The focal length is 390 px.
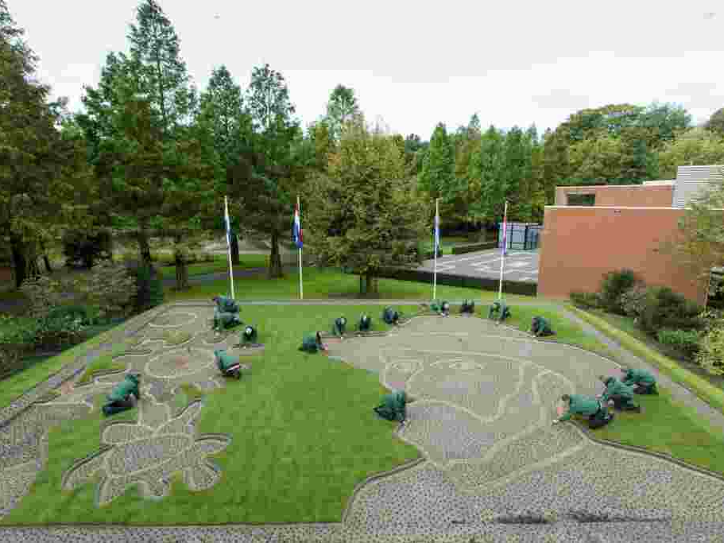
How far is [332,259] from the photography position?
27.0 m

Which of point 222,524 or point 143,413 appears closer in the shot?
point 222,524

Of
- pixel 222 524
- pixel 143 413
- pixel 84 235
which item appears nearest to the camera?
pixel 222 524

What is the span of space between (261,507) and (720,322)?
20.8m

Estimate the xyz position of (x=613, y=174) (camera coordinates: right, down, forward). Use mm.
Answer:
(38435, -14795, 58979)

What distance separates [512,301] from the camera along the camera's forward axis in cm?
2653

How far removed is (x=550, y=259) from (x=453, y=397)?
19907mm

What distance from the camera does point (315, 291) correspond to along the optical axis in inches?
1275

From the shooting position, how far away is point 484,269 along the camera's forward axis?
138 feet

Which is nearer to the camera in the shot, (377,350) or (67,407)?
(67,407)

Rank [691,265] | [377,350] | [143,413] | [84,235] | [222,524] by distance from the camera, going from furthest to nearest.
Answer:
[84,235], [691,265], [377,350], [143,413], [222,524]

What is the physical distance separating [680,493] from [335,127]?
44471 millimetres

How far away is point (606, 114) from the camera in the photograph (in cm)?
7491

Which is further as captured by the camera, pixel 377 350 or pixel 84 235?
pixel 84 235

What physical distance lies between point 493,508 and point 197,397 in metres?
10.0

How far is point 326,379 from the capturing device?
14891mm

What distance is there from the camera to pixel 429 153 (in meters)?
66.1

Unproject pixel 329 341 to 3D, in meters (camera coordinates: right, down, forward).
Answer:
(-1.63, 3.49, 19.47)

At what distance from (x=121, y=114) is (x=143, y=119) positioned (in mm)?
1241

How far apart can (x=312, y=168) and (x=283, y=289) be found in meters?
13.4

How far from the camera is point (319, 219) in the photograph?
2771cm

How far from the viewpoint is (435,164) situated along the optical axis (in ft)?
214

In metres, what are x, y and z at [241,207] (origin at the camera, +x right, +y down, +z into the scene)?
(-10.07, -5.40, 32.77)
